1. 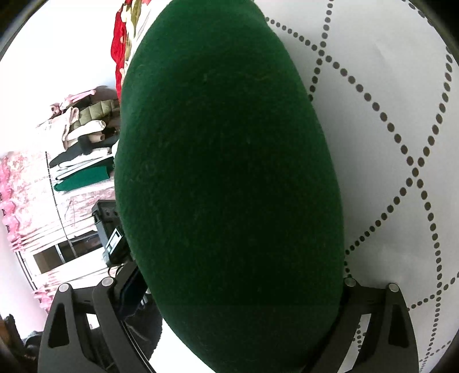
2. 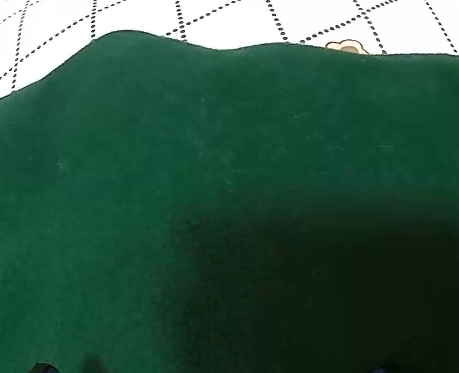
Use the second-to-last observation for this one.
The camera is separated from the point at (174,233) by 5.1 cm.
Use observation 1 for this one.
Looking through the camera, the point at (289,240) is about 4.7 cm away.
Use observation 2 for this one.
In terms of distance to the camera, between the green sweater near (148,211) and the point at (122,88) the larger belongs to the point at (122,88).
